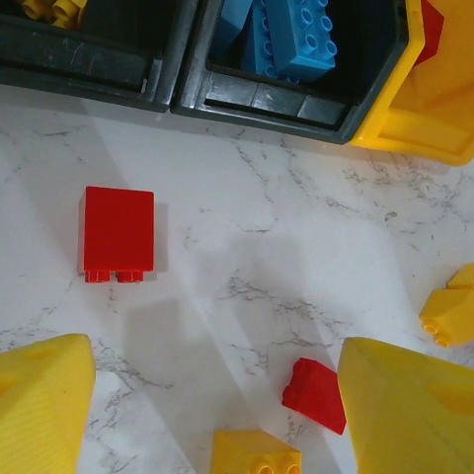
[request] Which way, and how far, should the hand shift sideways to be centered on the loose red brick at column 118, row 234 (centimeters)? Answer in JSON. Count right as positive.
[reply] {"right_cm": -4.6}
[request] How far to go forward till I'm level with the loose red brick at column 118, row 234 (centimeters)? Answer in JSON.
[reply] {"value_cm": 8.5}
